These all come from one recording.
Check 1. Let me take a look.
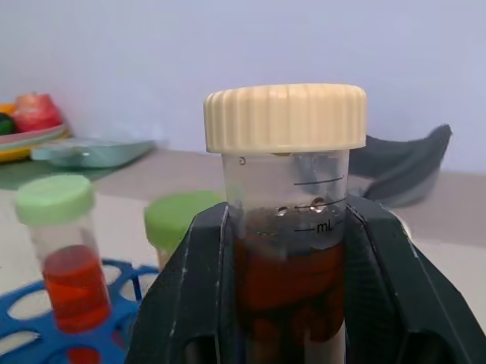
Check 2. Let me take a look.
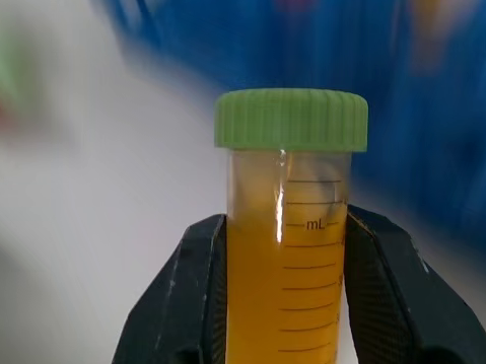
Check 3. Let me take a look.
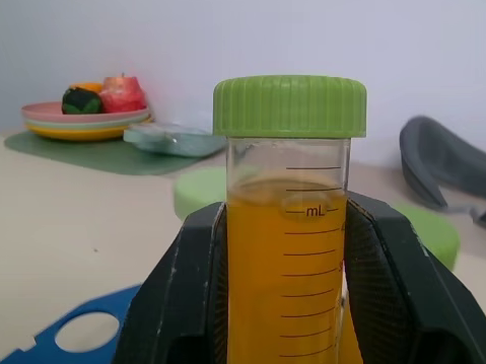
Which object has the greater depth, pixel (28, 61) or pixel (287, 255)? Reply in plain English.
My answer is pixel (28, 61).
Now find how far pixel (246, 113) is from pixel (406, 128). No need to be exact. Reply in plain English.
Close to 16 inches.
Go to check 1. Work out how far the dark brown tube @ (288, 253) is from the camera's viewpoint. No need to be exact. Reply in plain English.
Its depth is about 3 inches.
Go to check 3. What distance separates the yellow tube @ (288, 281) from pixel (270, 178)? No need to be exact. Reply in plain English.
Roughly 1 inch.
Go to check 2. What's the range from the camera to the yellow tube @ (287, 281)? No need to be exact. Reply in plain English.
3 inches.
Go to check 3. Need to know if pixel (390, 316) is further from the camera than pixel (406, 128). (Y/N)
N
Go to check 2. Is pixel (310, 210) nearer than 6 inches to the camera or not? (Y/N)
Y
